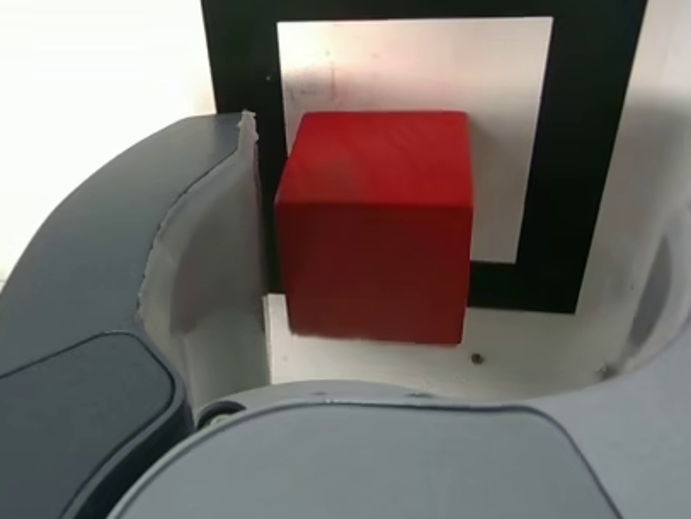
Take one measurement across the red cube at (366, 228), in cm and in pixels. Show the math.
Actual span ≈ 3.8 cm
Edges: (278, 228), (470, 228)
Span in pixels = 470 − 278 = 192 px
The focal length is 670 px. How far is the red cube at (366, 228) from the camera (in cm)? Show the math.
Depth = focal length × actual span / span in pixels = 670 × 3.8 / 192 = 13.3 cm
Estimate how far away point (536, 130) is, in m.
0.159
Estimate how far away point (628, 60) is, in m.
0.145
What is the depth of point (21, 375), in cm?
7.2
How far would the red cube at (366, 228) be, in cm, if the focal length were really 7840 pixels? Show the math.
Depth = focal length × actual span / span in pixels = 7840 × 3.8 / 192 = 155.2 cm
